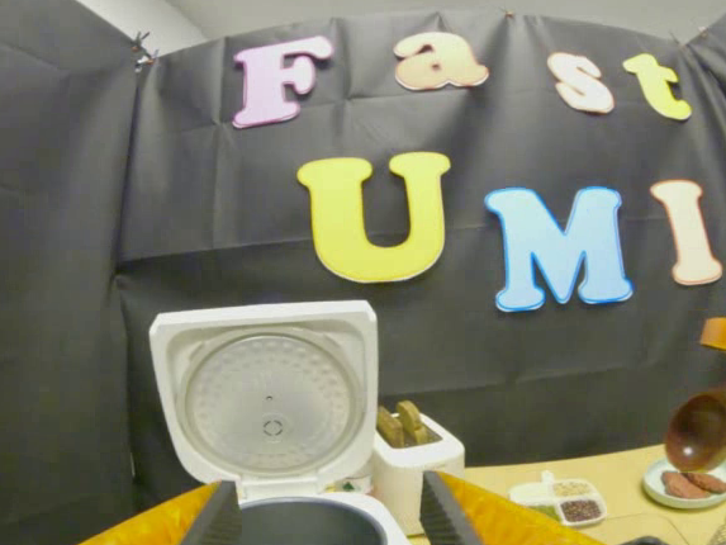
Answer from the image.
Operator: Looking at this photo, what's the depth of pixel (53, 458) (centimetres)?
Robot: 61.0
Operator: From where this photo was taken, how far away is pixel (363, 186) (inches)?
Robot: 38.4
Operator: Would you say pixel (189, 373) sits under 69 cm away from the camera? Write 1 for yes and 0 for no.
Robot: 1
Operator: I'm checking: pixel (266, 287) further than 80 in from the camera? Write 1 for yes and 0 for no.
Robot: 0
